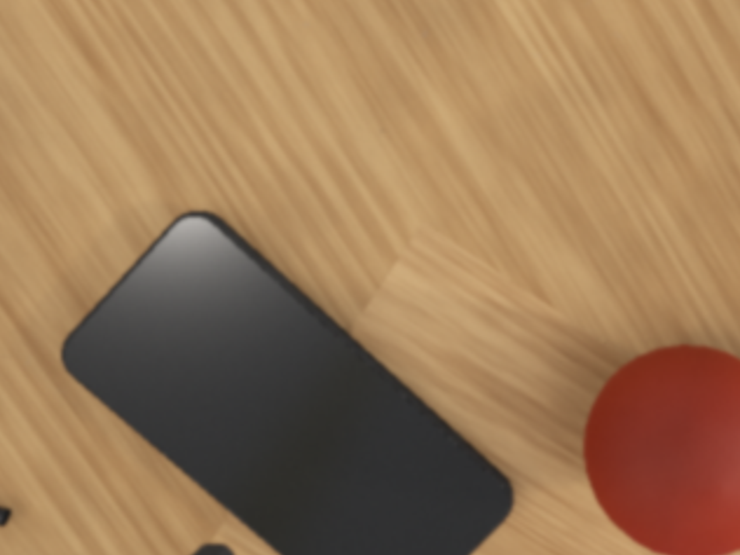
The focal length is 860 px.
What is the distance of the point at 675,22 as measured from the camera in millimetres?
274

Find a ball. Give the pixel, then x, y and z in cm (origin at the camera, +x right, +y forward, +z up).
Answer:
(691,453), at (9.0, 22.9, -4.9)

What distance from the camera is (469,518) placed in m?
0.299

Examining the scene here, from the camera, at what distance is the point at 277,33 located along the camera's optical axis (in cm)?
29.3

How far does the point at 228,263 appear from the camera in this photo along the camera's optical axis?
0.975 ft

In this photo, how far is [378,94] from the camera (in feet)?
0.955

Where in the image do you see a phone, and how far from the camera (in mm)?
(286, 422), 302 mm

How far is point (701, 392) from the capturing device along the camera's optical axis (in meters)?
0.235

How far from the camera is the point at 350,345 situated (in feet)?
0.971
